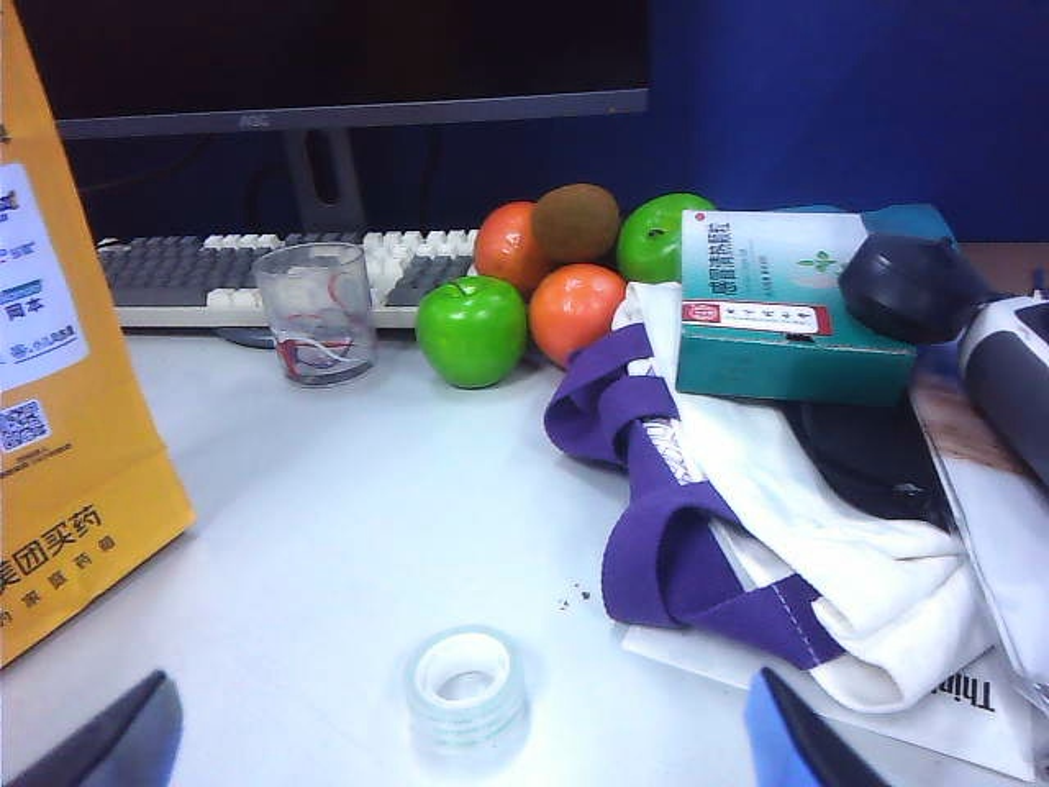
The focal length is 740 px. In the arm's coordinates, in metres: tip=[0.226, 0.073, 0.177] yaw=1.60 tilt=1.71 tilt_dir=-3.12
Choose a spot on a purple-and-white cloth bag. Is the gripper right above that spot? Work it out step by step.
Purple-and-white cloth bag: pixel (722, 510)
Going straight down, the gripper lands: below the image
Offset right in the image ≈ 0.073 m
Offset up in the image ≈ 0.186 m
Image right, in the arm's axes = (cos(yaw), sin(yaw)) = (cos(1.60), sin(1.60)) = (-0.029, 1.000)
Image up, in the arm's axes = (-sin(yaw), cos(yaw)) = (-1.000, -0.029)
Move = offset right · image right + offset up · image up = 0.073 · (-0.029, 1.000) + 0.186 · (-1.000, -0.029) = (-0.188, 0.068) m
Goal = tip + move = (0.226, 0.073) + (-0.188, 0.068) = (0.038, 0.141) m
Length of the move = √((-0.188)² + 0.068²) = 0.200 m
Lined up (within 0.02 m)? 0.200 ≥ 0.02, so no
